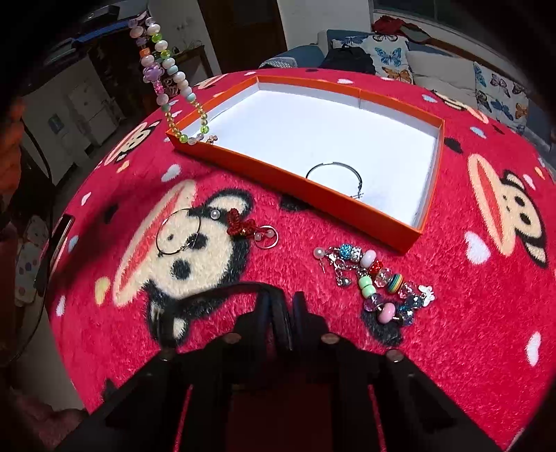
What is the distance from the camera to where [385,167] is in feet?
0.570

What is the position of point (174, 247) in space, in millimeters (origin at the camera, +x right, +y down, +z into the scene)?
(-89, 6, 166)

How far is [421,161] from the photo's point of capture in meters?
0.173

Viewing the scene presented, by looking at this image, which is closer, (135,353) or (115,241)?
(135,353)

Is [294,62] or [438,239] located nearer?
[438,239]

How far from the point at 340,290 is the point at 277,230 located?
0.205 feet

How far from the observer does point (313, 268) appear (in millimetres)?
139

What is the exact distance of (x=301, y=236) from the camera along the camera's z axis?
6.00 inches

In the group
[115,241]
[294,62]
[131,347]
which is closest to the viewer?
[131,347]

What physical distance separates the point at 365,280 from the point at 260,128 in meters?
0.210

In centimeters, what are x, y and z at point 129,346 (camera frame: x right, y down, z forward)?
(-12.0, 8.5, 12.4)

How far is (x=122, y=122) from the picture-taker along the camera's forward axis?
9.836ft

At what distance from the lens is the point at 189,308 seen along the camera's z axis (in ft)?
0.443

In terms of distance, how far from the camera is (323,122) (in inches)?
8.76

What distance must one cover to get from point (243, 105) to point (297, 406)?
0.361 metres

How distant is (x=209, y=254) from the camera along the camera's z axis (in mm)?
155

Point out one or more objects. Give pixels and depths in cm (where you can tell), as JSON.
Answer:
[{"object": "colourful charm bracelet", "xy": [379, 282]}, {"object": "red bow charm", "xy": [240, 223], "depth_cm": 15.8}]

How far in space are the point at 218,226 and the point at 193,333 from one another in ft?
0.279
